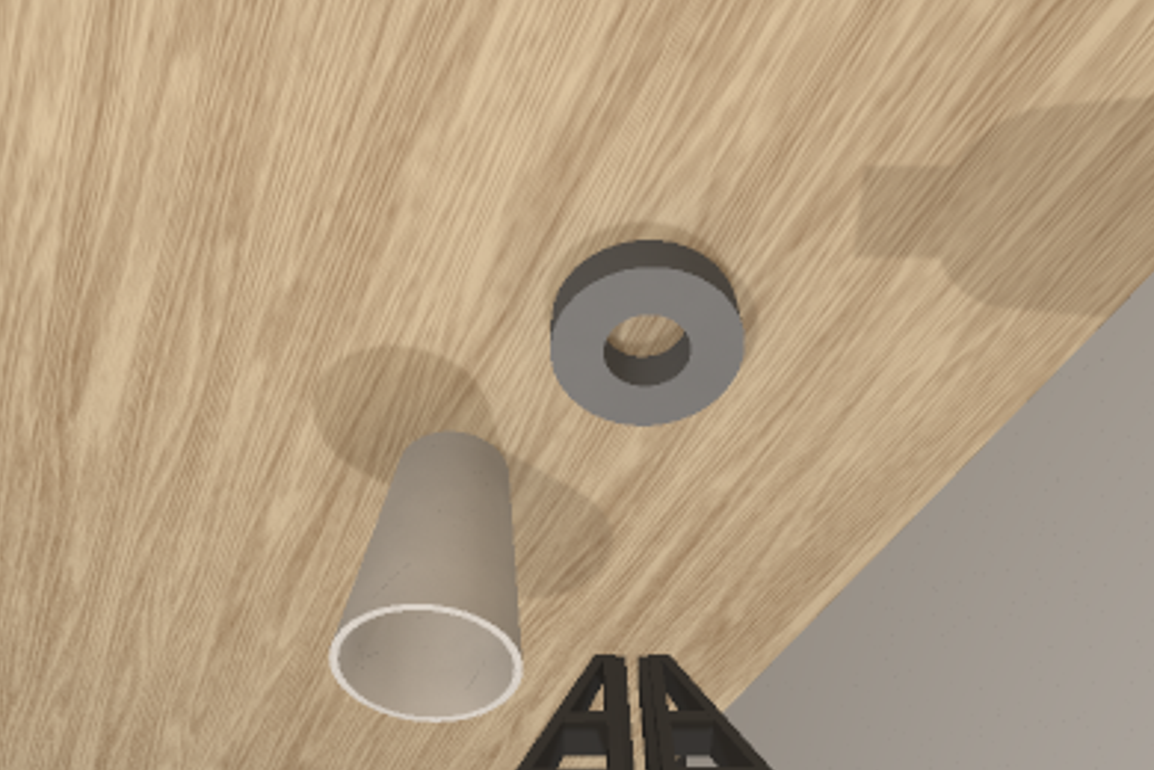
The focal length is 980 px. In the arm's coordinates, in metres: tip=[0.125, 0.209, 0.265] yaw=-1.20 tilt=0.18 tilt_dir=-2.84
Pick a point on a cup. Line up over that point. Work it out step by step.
Cup: at (436, 567)
Spot straight below the gripper: (602, 103)
Error right in the image ≈ -0.056 m
Error up in the image ≈ -0.132 m
Image right, in the arm's axes = (cos(yaw), sin(yaw)) = (cos(-1.20), sin(-1.20)) = (0.362, -0.932)
Image up, in the arm's axes = (-sin(yaw), cos(yaw)) = (0.932, 0.362)
Move = error right × image right + error up × image up = -0.056 × (0.362, -0.932) + (-0.132) × (0.932, 0.362) = (-0.143, 0.004) m
New position = tip + move = (0.125, 0.209) + (-0.143, 0.004) = (-0.018, 0.213) m
Length of the move = √((-0.143)² + 0.004²) = 0.143 m
Lined up to begin with (within 0.02 m)? 0.143 ≥ 0.02, so no
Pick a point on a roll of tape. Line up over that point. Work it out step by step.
Roll of tape: at (634, 291)
Spot straight below the gripper: (602, 103)
Error right in the image ≈ 0.012 m
Error up in the image ≈ -0.059 m
Image right, in the arm's axes = (cos(yaw), sin(yaw)) = (cos(-1.20), sin(-1.20)) = (0.362, -0.932)
Image up, in the arm's axes = (-sin(yaw), cos(yaw)) = (0.932, 0.362)
Move = error right × image right + error up × image up = 0.012 × (0.362, -0.932) + (-0.059) × (0.932, 0.362) = (-0.051, -0.033) m
New position = tip + move = (0.125, 0.209) + (-0.051, -0.033) = (0.074, 0.176) m
Length of the move = √((-0.051)² + (-0.033)²) = 0.061 m
Lined up to begin with (within 0.02 m)? 0.061 ≥ 0.02, so no
